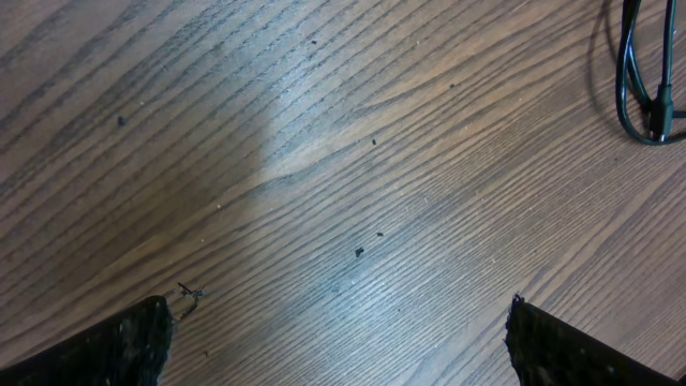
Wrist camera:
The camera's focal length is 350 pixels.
In camera coordinates, point (483, 231) has a depth of 225 millimeters.
The depth of point (519, 221) is 231 millimeters.
Point (486, 54) lies at roughly 200 millimeters from the camera.
The actual distance between point (620, 272) and point (483, 231) is close to 138 millimeters.
The distance between the lens and point (620, 272) is 270 millimeters.
The camera is separated from point (46, 226) by 157 millimeters.
